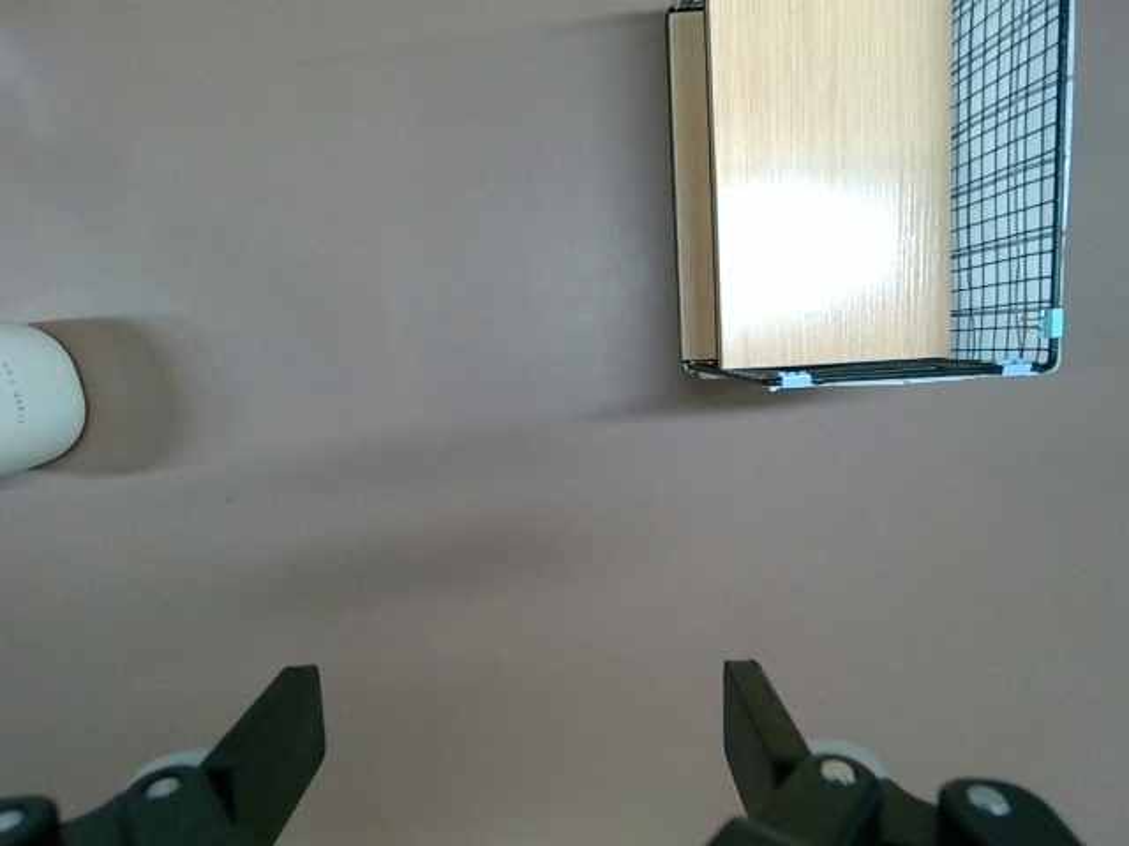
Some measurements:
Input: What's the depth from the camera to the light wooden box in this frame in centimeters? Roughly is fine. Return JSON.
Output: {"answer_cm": 44}
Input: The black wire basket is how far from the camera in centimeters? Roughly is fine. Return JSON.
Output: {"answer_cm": 39}
